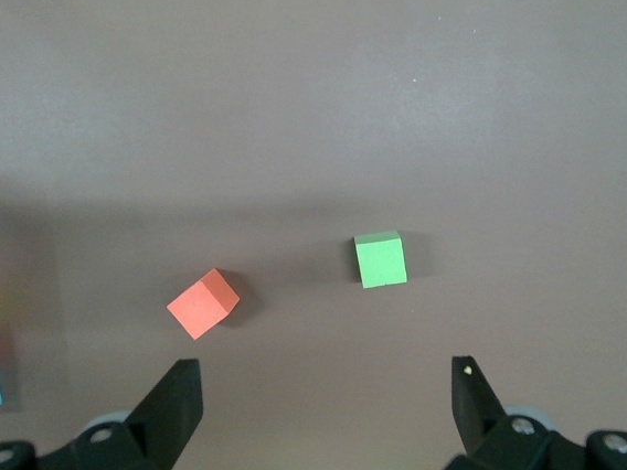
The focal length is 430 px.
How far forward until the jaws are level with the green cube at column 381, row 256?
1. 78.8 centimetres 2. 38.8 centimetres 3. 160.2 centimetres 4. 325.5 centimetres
2
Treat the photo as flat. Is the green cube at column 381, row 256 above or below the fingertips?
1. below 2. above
2
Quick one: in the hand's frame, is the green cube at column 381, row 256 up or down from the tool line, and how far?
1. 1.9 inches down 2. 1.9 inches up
1
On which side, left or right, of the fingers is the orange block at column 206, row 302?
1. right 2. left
2
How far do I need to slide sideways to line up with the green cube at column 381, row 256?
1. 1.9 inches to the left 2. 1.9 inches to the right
2
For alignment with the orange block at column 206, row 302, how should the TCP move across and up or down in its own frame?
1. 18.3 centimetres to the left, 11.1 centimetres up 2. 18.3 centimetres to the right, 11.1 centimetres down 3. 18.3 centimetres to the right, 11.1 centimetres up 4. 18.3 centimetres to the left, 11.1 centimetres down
4
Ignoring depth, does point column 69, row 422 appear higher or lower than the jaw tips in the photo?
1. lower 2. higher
1
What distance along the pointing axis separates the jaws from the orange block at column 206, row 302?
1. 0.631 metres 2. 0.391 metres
2
